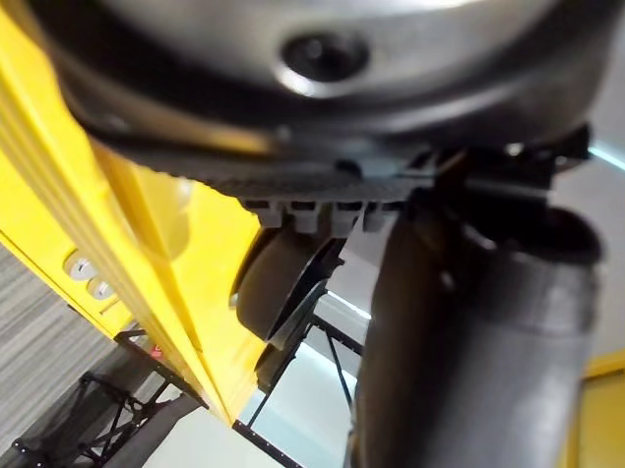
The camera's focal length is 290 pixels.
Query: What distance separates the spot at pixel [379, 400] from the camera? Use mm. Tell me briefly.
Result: 62 millimetres from the camera.
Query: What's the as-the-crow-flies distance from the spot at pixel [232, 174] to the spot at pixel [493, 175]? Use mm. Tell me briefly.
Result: It comes to 51 millimetres.
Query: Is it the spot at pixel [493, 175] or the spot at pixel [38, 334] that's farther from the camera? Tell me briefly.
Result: The spot at pixel [38, 334] is the farther one.
